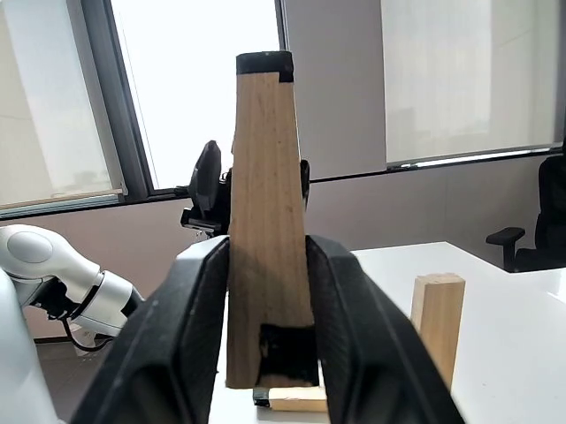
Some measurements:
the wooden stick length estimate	0.141 m
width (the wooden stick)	0.029 m
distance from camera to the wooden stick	0.105 m
